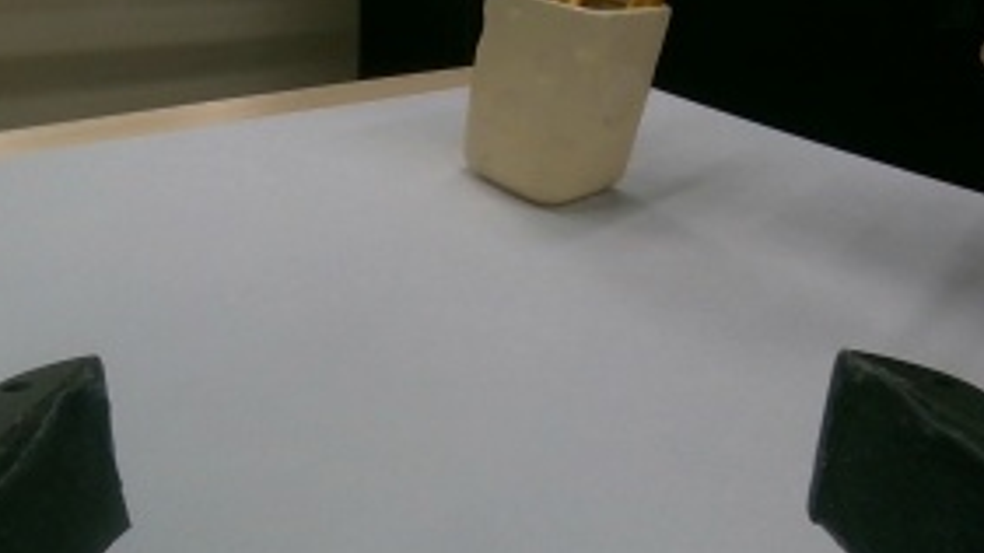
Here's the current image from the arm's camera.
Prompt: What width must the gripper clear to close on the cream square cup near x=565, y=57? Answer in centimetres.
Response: Roughly 9.7 centimetres.

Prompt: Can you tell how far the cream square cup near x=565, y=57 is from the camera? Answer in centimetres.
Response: About 38.9 centimetres.

